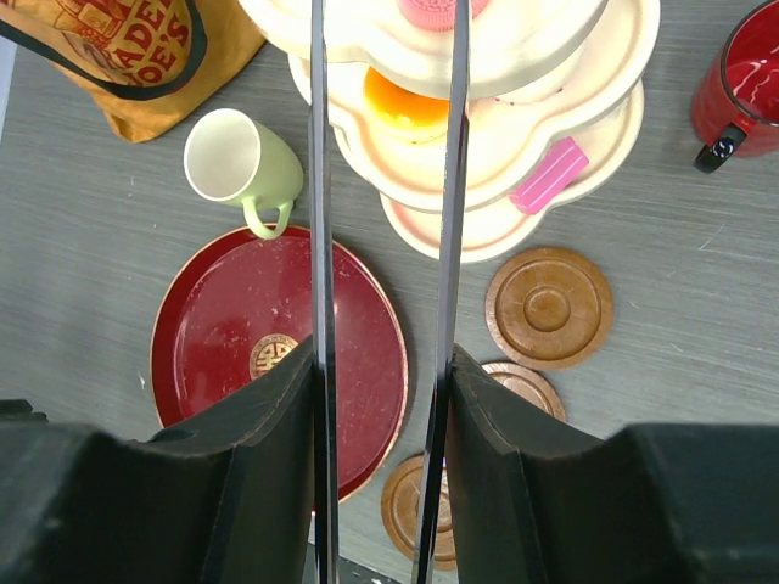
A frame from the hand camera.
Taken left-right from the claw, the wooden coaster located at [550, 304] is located 14.4cm right.
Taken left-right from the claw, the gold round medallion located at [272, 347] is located 12.6cm left.
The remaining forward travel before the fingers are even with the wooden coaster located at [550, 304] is 18.1cm.
